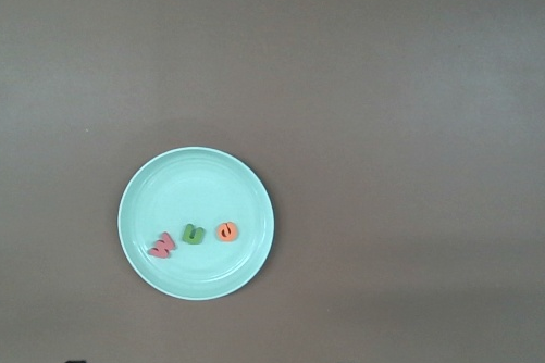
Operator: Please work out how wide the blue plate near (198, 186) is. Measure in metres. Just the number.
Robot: 0.198
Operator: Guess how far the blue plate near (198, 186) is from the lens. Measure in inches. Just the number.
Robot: 21.6
